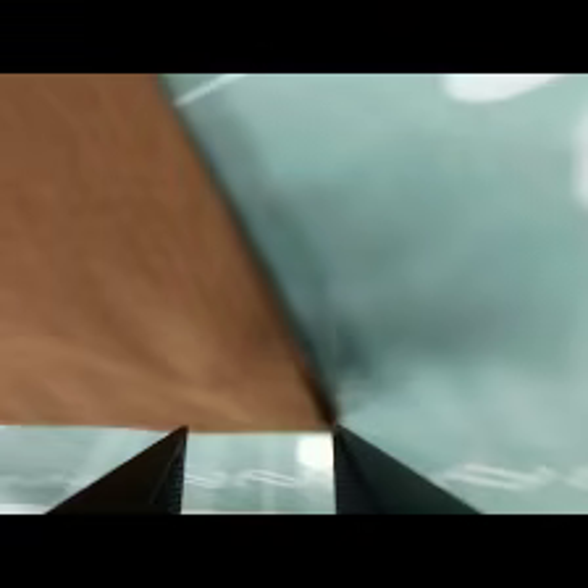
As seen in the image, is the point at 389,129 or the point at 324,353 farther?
the point at 324,353

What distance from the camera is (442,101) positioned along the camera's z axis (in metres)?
0.116

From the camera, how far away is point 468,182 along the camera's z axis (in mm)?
126

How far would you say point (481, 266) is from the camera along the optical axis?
0.454ft

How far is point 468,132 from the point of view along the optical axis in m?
0.119

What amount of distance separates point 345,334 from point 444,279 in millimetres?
34

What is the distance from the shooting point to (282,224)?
0.487 ft

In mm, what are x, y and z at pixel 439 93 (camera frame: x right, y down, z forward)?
(35, -45, 115)

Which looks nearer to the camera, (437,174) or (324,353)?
(437,174)

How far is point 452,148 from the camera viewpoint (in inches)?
4.80

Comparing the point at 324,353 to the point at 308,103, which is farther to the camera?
the point at 324,353

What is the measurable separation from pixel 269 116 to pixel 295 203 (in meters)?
0.022

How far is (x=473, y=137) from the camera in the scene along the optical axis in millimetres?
119

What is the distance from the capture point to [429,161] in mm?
125

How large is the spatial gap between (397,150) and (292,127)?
0.023 metres

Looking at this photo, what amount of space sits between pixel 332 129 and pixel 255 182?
0.023m

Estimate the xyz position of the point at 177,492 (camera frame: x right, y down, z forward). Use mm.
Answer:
(-23, 49, 176)

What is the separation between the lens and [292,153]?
134mm

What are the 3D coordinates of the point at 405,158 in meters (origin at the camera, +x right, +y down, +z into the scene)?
(0.032, -0.035, 0.127)

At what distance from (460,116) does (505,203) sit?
0.071 ft

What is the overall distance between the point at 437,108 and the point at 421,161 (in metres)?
0.012
